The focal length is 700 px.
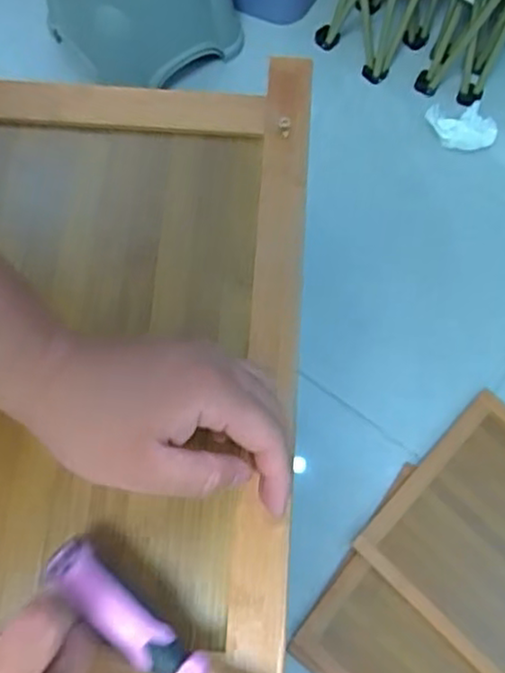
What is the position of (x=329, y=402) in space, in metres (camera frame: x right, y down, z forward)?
(0.118, 0.099, 1.092)

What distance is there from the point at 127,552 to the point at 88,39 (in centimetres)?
103.7

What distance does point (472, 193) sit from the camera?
3.960ft

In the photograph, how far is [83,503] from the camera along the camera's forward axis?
0.39 m

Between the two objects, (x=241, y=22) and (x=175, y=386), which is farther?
(x=241, y=22)

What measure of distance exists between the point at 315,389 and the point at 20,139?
0.72 meters

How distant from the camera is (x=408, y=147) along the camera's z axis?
1.24 meters

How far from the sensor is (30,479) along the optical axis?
0.39m

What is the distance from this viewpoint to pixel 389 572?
38.90 inches

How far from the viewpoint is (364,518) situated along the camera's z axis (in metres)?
1.01

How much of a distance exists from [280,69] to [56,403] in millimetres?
279

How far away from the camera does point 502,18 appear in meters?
1.08

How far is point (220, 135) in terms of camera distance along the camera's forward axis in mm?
456

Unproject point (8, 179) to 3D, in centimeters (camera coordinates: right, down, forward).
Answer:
(-16.0, -10.4, 45.5)

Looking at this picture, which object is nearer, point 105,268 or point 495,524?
point 105,268

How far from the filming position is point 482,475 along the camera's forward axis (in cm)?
99.9

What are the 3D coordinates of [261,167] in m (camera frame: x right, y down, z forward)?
(0.006, -0.109, 0.441)

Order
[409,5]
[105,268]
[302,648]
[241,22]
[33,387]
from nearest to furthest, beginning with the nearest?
[33,387] → [105,268] → [302,648] → [409,5] → [241,22]

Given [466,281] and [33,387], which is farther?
[466,281]

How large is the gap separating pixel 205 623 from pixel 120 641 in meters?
0.05

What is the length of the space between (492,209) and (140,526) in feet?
3.27

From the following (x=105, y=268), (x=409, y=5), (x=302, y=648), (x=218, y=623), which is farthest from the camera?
(x=409, y=5)

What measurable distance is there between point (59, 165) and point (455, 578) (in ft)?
2.58
